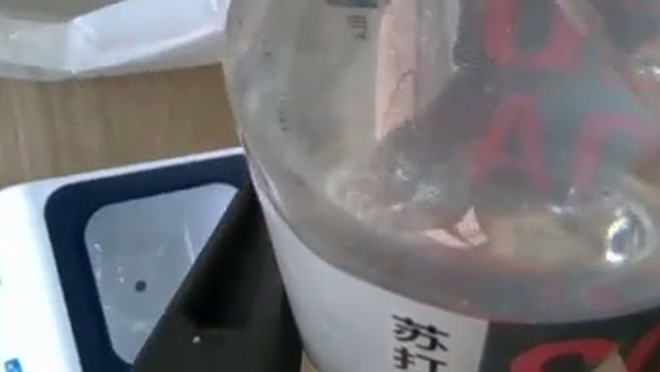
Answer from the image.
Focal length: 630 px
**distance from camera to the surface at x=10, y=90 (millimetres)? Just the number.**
316

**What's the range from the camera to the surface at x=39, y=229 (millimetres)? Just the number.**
253

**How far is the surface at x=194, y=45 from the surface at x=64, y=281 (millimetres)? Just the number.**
102

